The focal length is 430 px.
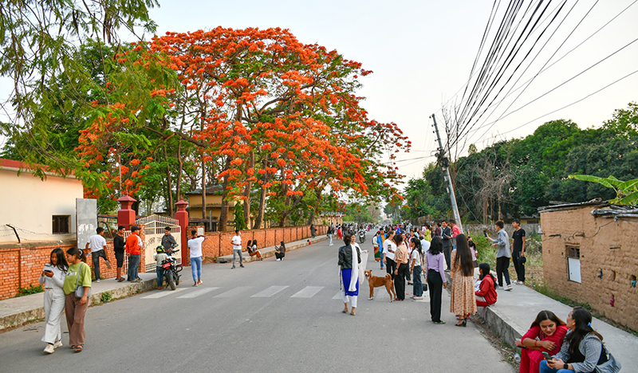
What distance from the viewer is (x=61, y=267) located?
6.53 meters

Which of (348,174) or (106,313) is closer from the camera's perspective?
(106,313)

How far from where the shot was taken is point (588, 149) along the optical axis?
33.2m

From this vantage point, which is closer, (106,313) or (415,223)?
(106,313)

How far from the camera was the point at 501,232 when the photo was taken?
34.3 feet

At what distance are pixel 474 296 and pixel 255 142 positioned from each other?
57.8ft

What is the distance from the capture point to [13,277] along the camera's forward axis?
10656 mm

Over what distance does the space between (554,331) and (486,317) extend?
3793mm

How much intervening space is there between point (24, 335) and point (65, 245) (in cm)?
545

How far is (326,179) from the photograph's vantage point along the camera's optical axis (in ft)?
104

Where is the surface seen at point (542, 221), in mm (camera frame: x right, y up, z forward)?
(5700, -904, 10852)

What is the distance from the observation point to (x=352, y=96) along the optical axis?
27.2 meters

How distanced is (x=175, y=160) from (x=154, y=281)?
16.0 meters

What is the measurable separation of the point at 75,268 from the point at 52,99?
11.6ft

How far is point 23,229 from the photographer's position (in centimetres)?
1262

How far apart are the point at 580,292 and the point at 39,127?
11115 mm

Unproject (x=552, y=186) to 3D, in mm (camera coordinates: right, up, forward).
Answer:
(20164, -34, 36812)

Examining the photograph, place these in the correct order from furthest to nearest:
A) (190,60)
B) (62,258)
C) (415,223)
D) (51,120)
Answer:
(415,223) > (190,60) > (51,120) > (62,258)

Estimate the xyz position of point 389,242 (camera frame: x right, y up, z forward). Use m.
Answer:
(2.03, -1.62, 12.27)

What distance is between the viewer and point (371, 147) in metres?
33.1

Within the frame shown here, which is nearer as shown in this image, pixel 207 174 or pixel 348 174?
pixel 348 174

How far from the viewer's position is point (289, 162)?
26.5 meters

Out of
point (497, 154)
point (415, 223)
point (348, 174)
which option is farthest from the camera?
point (415, 223)
